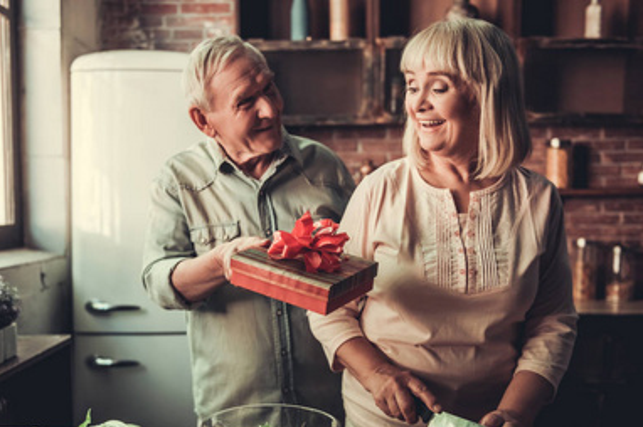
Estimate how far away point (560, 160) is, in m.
3.66
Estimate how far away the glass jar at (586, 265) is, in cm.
360.4
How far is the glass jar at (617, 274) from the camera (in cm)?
357.6
